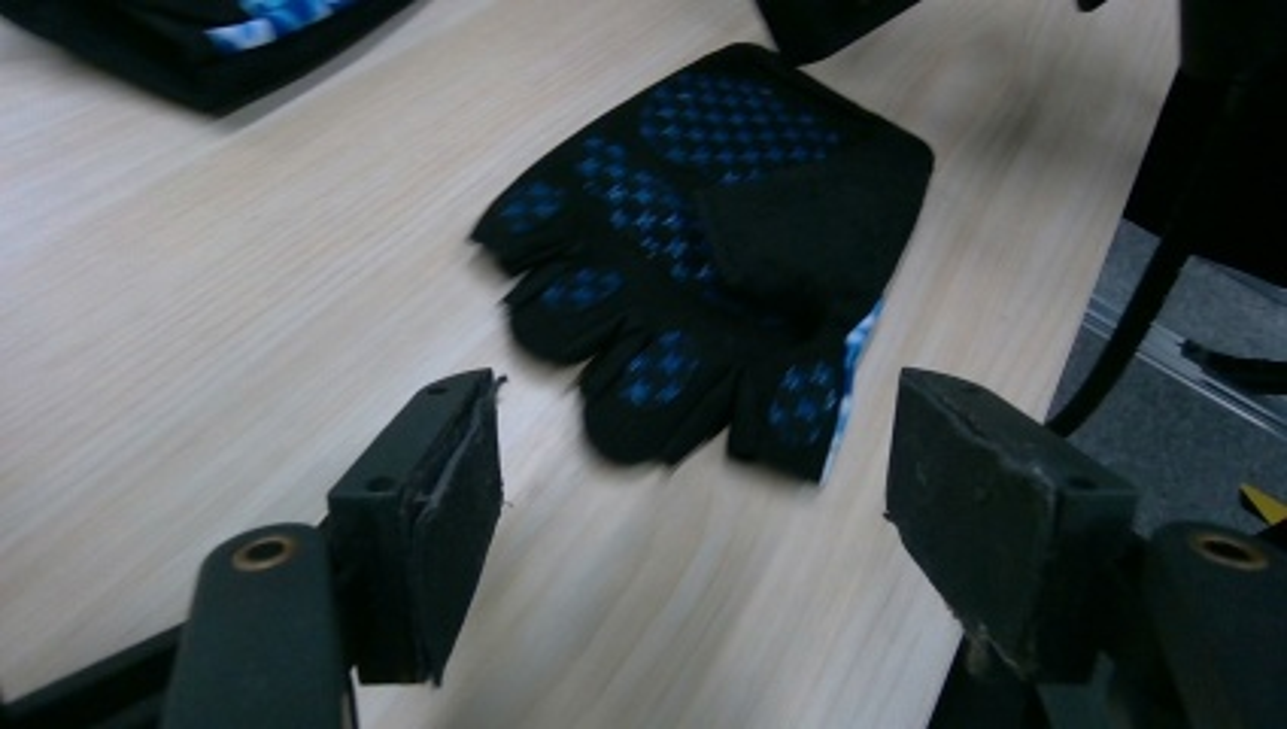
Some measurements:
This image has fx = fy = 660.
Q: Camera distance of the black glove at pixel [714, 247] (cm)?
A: 15 centimetres
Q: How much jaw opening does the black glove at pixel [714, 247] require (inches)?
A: 4 inches
